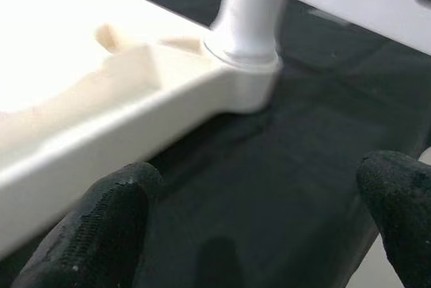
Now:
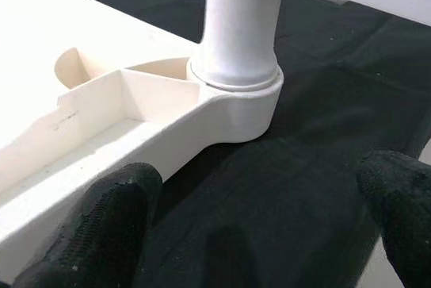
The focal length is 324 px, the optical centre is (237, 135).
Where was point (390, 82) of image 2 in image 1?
[381, 96]
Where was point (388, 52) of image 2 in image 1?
[383, 71]
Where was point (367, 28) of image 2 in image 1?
[365, 48]
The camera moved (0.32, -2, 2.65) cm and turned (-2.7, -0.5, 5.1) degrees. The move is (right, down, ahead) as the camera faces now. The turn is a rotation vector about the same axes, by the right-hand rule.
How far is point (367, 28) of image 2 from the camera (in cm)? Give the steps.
Match in image 1: (365, 48)
Lens distortion: small
Corrected for the turn = (365, 48) rotated by (2.7, 0.5, -5.1) degrees = (361, 20)
Parallax in y = 20 − 28 = -8 px, too small to triangulate
Estimated depth ≈ 43.0 cm
